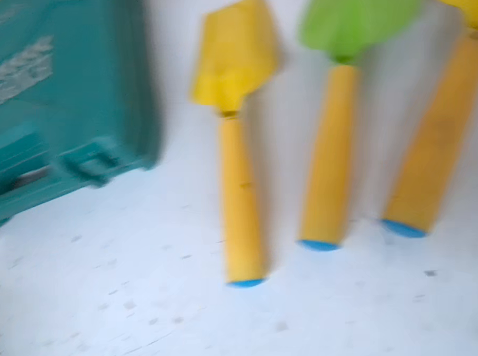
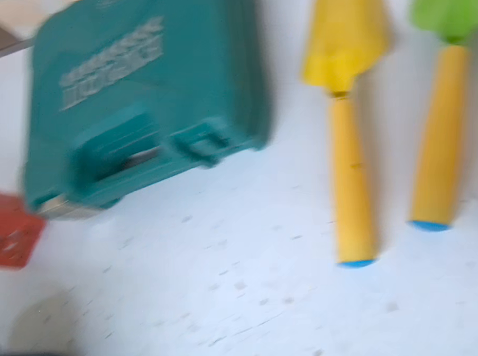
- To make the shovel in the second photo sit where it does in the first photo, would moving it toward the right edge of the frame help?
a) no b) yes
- a
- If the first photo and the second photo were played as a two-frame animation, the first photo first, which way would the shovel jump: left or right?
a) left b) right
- b
